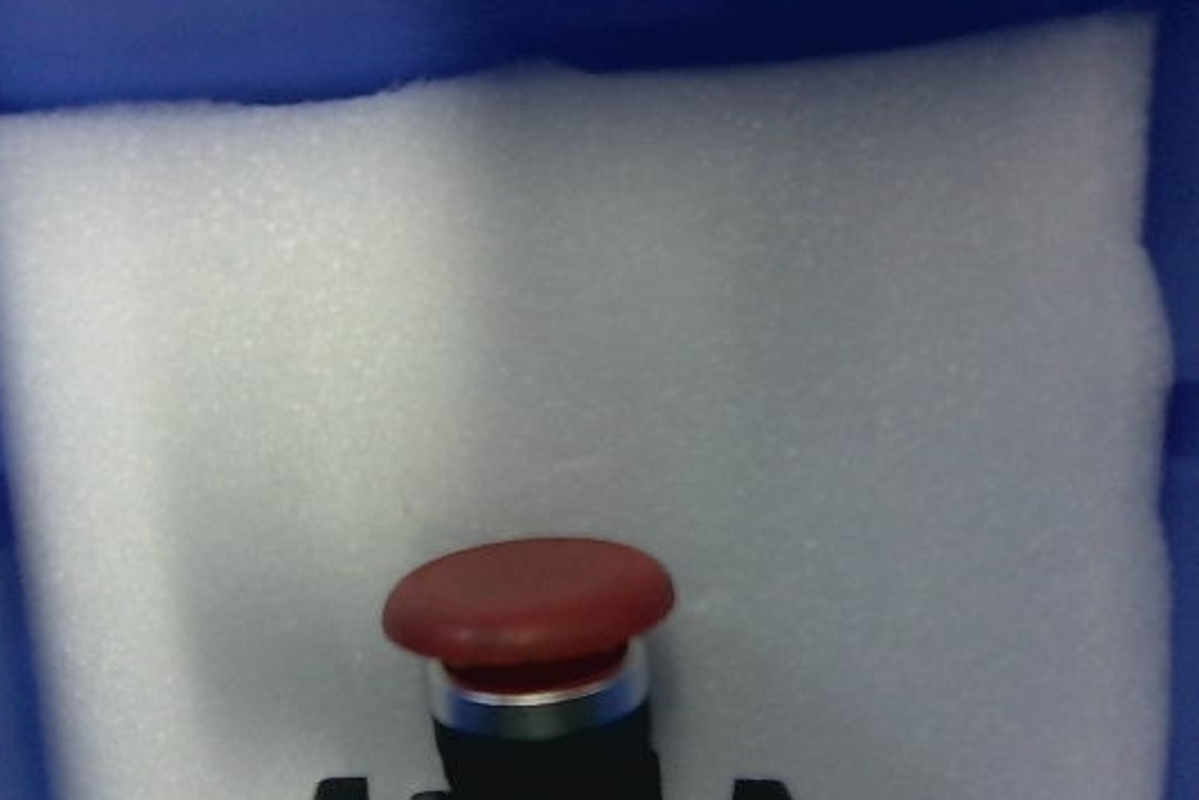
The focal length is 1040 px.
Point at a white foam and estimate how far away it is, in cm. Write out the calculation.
Location: (805, 330)
Opposite edges: (32, 587), (1154, 486)
Apparent size = √((1154 - 32)² + (587 - 486)²) = 1127 px
Physical size ≈ 16.7 cm
Depth = focal length × physical size / apparent size = 1040 × 16.7 / 1127 = 15.4 cm
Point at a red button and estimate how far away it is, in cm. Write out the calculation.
Location: (526, 600)
Opposite edges: (383, 620), (672, 585)
Apparent size = √((672 - 383)² + (620 - 585)²) = 291 px
Physical size ≈ 3.7 cm
Depth = focal length × physical size / apparent size = 1040 × 3.7 / 291 = 13.2 cm
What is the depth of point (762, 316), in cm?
15.1
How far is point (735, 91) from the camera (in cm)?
14.7
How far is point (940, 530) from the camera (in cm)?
15.4
